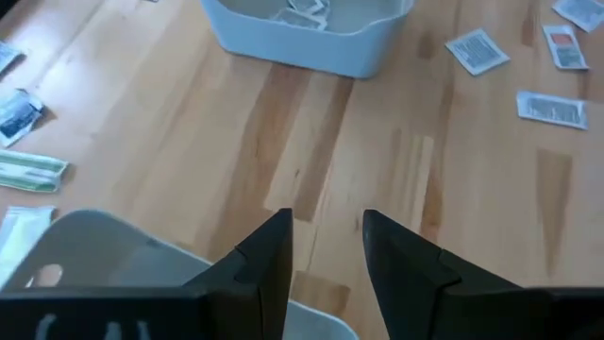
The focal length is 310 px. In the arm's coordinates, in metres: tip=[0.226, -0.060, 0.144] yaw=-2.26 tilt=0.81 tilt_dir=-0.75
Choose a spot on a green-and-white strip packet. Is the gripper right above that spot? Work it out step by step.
Green-and-white strip packet: pixel (30, 171)
Going straight down, the gripper lands at: (305, 280)
Offset right in the image ≈ -0.248 m
Offset up in the image ≈ 0.091 m
Image right, in the arm's axes = (cos(yaw), sin(yaw)) = (cos(-2.26), sin(-2.26)) = (-0.636, -0.772)
Image up, in the arm's axes = (-sin(yaw), cos(yaw)) = (0.772, -0.636)
Move = offset right × image right + offset up × image up = -0.248 × (-0.636, -0.772) + 0.091 × (0.772, -0.636) = (0.228, 0.134) m
New position = tip + move = (0.226, -0.060) + (0.228, 0.134) = (0.454, 0.074) m
Distance to move = √(0.228² + 0.134²) = 0.264 m
Lined up (within 0.02 m)? 0.264 ≥ 0.02, so no
